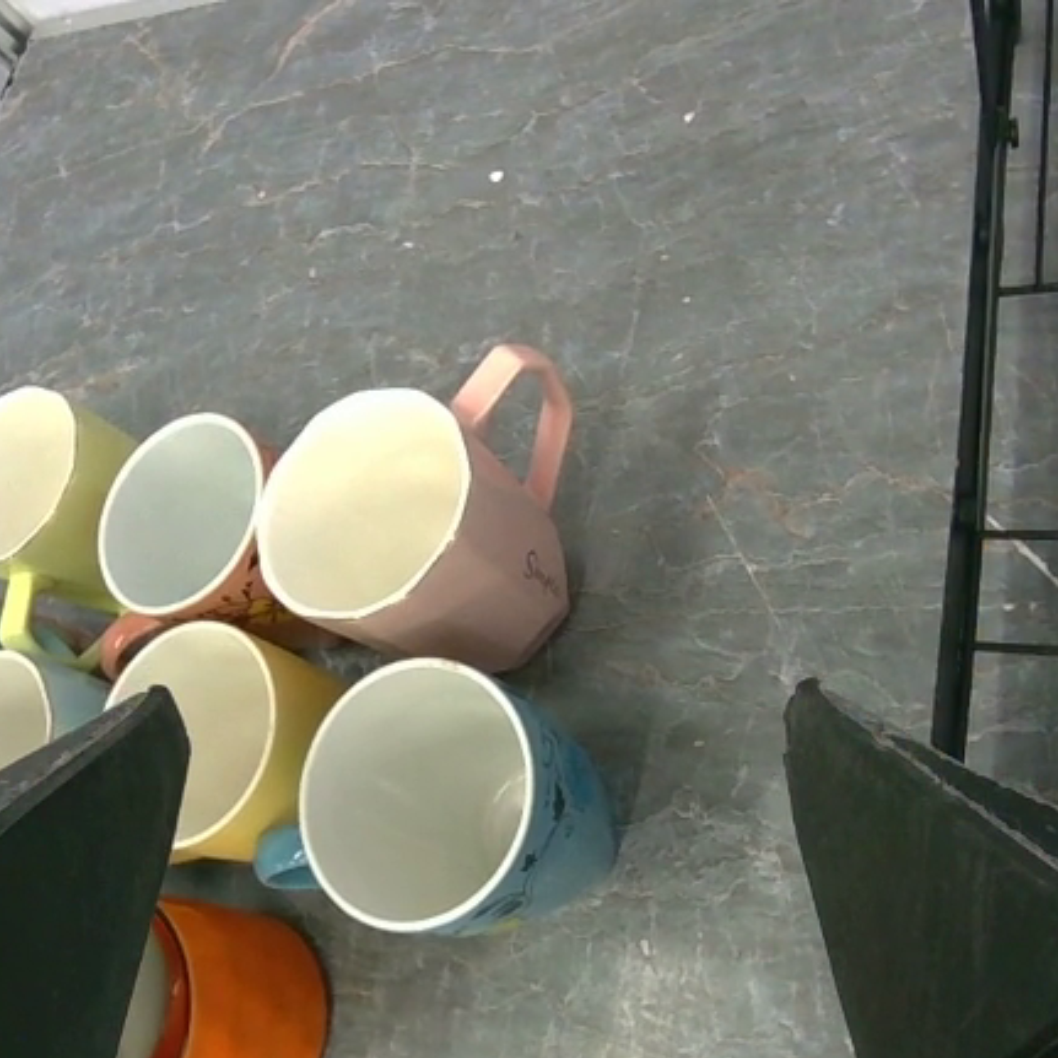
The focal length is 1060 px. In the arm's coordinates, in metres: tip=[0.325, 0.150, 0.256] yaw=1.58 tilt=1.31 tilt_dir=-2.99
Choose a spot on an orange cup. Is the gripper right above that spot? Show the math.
Orange cup: pixel (249, 1005)
Where the gripper would land: (821, 892)
Error right in the picture ≈ -0.193 m
Error up in the picture ≈ -0.035 m
Picture right, in the arm's axes = (cos(yaw), sin(yaw)) = (cos(1.58), sin(1.58)) = (-0.009, 1.000)
Picture up, in the arm's axes = (-sin(yaw), cos(yaw)) = (-1.000, -0.009)
Move = error right × picture right + error up × picture up = -0.193 × (-0.009, 1.000) + (-0.035) × (-1.000, -0.009) = (0.037, -0.193) m
New position = tip + move = (0.325, 0.150) + (0.037, -0.193) = (0.362, -0.043) m
Distance to move = √(0.037² + (-0.193)²) = 0.197 m
Lined up (within 0.02 m)? 0.197 ≥ 0.02, so no
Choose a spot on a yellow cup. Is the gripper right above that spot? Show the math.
Yellow cup: pixel (40, 455)
Where the gripper would land: (821, 892)
Error right in the picture ≈ -0.278 m
Error up in the picture ≈ 0.179 m
Picture right, in the arm's axes = (cos(yaw), sin(yaw)) = (cos(1.58), sin(1.58)) = (-0.009, 1.000)
Picture up, in the arm's axes = (-sin(yaw), cos(yaw)) = (-1.000, -0.009)
Move = error right × picture right + error up × picture up = -0.278 × (-0.009, 1.000) + 0.179 × (-1.000, -0.009) = (-0.176, -0.280) m
New position = tip + move = (0.325, 0.150) + (-0.176, -0.280) = (0.149, -0.130) m
Distance to move = √((-0.176)² + (-0.280)²) = 0.331 m
Lined up (within 0.02 m)? 0.331 ≥ 0.02, so no
